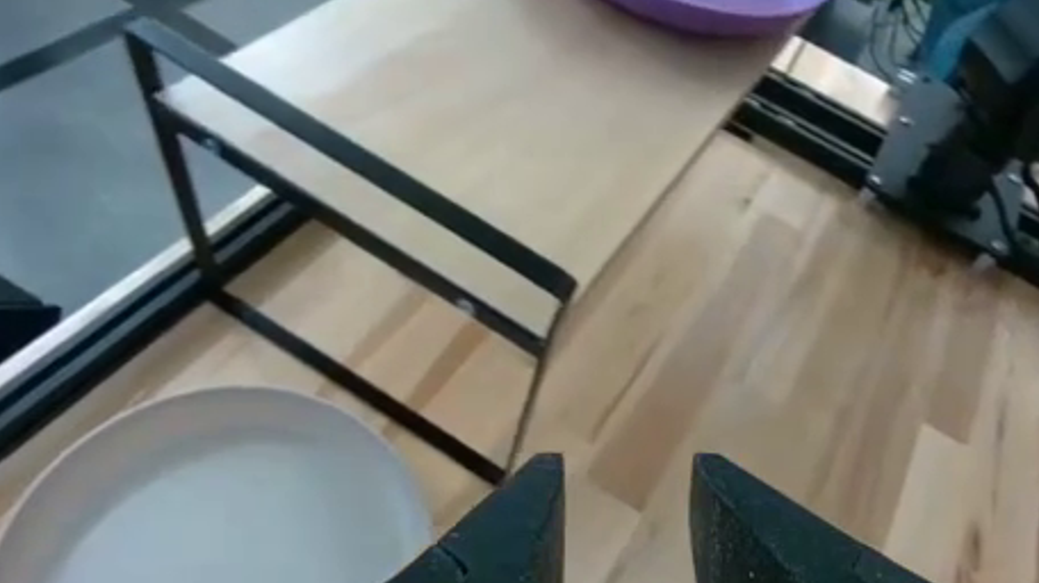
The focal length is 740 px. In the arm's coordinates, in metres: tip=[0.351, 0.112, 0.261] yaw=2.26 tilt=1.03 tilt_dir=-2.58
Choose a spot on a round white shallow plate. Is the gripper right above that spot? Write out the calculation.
Round white shallow plate: at (228, 513)
Where the gripper would land: below the image
Offset right in the image ≈ -0.126 m
Offset up in the image ≈ 0.109 m
Image right, in the arm's axes = (cos(yaw), sin(yaw)) = (cos(2.26), sin(2.26)) = (-0.636, 0.772)
Image up, in the arm's axes = (-sin(yaw), cos(yaw)) = (-0.772, -0.636)
Move = offset right × image right + offset up × image up = -0.126 × (-0.636, 0.772) + 0.109 × (-0.772, -0.636) = (-0.004, -0.167) m
Goal = tip + move = (0.351, 0.112) + (-0.004, -0.167) = (0.347, -0.055) m
Length of the move = √((-0.004)² + (-0.167)²) = 0.167 m
Lined up (within 0.02 m)? 0.167 ≥ 0.02, so no
